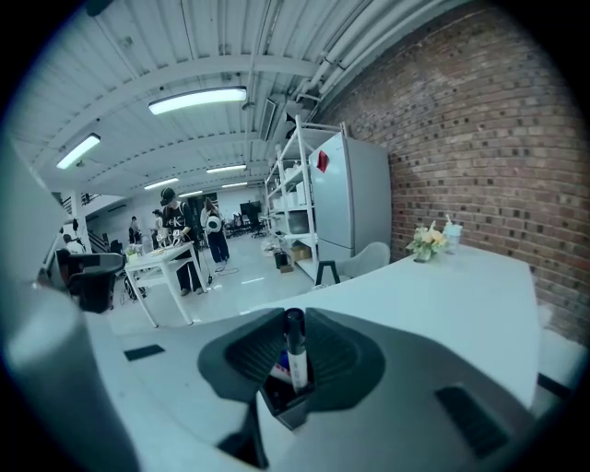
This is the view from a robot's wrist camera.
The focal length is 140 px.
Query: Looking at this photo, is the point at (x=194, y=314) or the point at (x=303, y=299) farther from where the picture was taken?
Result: point at (x=194, y=314)
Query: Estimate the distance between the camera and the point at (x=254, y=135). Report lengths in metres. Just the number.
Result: 2.75
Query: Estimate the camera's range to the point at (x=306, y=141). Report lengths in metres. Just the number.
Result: 1.54
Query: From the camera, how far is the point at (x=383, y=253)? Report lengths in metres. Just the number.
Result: 0.63
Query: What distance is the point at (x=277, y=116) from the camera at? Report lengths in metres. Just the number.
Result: 1.94
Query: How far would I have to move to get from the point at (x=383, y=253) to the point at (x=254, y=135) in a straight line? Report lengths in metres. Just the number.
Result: 3.55
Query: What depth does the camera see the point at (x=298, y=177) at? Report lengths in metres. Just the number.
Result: 1.75
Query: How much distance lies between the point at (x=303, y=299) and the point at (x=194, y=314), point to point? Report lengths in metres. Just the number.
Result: 1.71
